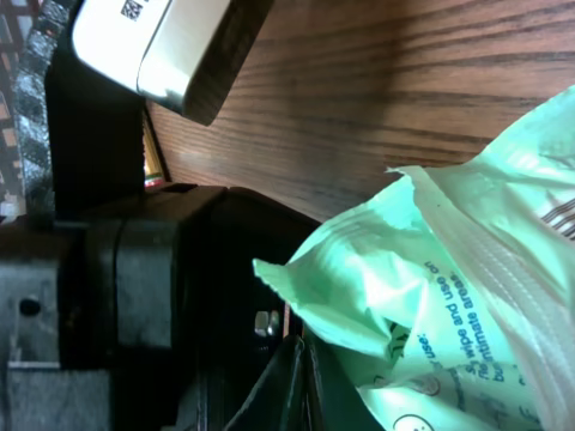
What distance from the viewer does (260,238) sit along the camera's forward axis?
0.084m

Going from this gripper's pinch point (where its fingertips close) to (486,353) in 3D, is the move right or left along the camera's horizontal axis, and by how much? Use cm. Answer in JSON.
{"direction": "right", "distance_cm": 3.3}

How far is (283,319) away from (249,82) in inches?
5.08

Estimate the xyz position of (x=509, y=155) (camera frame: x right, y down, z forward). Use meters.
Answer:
(0.048, -0.013, 0.082)

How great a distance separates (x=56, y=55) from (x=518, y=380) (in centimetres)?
10.6

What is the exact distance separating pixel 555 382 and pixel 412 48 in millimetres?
89

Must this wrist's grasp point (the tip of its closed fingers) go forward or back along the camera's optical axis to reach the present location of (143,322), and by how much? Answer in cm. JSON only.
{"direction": "back", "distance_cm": 2.7}

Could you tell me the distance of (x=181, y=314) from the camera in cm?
7.1

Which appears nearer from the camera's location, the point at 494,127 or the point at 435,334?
the point at 435,334

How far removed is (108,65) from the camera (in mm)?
78

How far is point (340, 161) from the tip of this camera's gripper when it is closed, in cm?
7.7

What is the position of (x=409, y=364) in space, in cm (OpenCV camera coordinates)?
(2.4, 2.9, 7.6)

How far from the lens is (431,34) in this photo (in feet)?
0.337

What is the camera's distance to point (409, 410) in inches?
2.82

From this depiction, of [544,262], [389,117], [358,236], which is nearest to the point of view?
[544,262]

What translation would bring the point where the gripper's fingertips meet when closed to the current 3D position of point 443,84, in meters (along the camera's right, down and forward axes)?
(0.039, -0.070, 0.009)

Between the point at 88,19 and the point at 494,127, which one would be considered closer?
the point at 88,19

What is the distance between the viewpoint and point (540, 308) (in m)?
0.064

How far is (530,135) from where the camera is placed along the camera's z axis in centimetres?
7.9

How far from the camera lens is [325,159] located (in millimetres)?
154

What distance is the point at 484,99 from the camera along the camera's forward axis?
0.315ft

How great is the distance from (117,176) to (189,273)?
0.155 feet

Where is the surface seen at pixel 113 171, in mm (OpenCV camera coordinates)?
(-45, -11, 102)

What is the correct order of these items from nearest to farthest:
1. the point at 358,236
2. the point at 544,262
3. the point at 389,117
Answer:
the point at 544,262
the point at 358,236
the point at 389,117

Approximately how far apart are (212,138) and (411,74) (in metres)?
0.146

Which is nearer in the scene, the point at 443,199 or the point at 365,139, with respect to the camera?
the point at 443,199

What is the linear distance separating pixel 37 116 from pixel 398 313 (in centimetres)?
8.2
